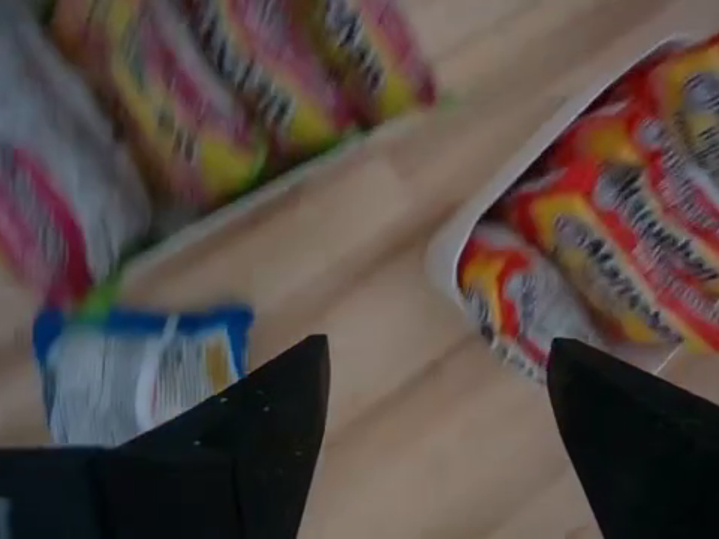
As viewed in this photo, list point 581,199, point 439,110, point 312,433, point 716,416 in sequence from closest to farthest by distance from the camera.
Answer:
point 716,416, point 312,433, point 581,199, point 439,110

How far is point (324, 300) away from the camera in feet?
1.007

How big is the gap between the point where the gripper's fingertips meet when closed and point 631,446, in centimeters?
4.4

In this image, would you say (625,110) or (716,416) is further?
(625,110)

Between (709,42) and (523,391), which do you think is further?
(523,391)

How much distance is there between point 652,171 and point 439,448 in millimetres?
222

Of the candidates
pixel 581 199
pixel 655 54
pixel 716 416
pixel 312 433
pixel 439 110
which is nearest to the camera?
pixel 716 416

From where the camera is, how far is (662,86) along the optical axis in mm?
247

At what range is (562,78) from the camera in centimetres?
31.7

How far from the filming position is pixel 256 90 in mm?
204

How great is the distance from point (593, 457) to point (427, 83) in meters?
0.168

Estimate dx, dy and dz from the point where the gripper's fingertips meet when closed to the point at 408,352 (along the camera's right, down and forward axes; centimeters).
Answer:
(1.3, 3.5, 21.3)

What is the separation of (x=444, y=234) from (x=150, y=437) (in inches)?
10.52

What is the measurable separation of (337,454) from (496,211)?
0.187 metres

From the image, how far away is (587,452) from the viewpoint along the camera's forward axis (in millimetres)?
84

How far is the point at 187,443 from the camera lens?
0.202 feet

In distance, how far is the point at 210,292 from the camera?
0.295 m

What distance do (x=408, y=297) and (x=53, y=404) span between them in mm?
205

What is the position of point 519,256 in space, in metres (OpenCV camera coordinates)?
(0.073, -0.006, 0.217)

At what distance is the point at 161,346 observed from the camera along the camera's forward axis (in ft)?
0.864

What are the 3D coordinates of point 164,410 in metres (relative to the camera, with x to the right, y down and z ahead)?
(-0.102, 0.075, 0.263)

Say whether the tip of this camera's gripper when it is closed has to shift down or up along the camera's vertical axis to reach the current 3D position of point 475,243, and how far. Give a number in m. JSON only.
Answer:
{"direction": "up", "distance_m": 0.034}

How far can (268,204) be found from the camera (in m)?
0.295

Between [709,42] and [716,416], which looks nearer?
[716,416]

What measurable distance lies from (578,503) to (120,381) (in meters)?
0.333

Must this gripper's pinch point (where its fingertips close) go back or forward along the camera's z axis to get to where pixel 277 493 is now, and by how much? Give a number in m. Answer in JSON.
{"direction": "back", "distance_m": 0.034}

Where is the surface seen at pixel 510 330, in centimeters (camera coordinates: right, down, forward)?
(7.2, 2.9, 22.5)
